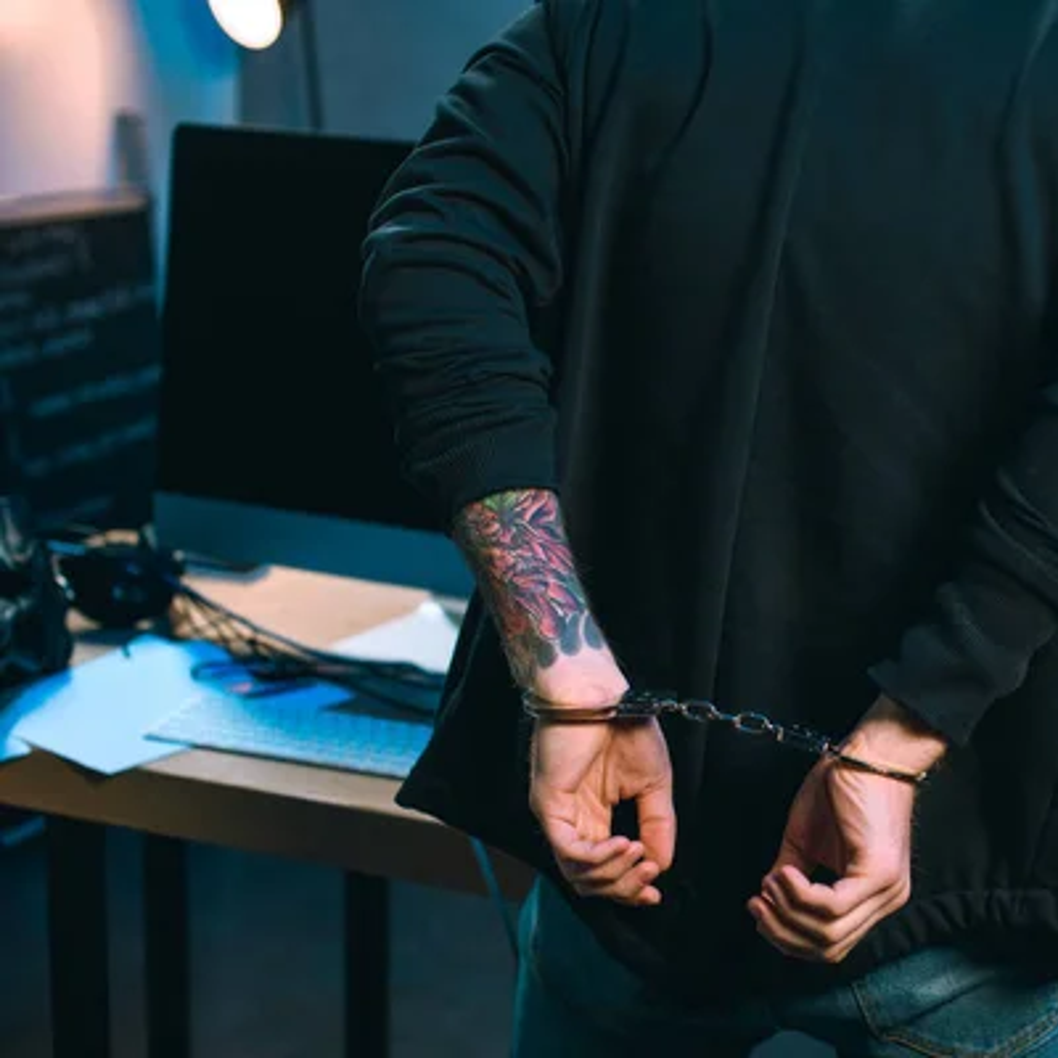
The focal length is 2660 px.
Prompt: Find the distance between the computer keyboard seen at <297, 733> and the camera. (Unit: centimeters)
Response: 237.3

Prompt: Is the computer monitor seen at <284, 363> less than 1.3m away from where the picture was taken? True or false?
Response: false

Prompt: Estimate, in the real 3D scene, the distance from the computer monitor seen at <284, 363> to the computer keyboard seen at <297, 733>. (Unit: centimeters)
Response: 38.1

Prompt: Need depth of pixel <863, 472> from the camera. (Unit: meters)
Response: 1.753

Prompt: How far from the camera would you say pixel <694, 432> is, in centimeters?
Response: 177.2

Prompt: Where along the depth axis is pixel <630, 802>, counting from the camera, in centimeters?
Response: 182.1

